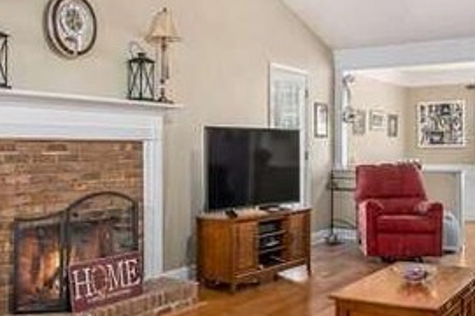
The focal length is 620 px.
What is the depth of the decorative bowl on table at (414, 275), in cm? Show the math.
Edges: (399, 272), (433, 272)
Physical span: about 19.5 cm
Span in the image = 433 - 399 = 34 px
Distance = focal length * physical span / span in the image = 620 * 19.5 / 34 = 355.6 cm
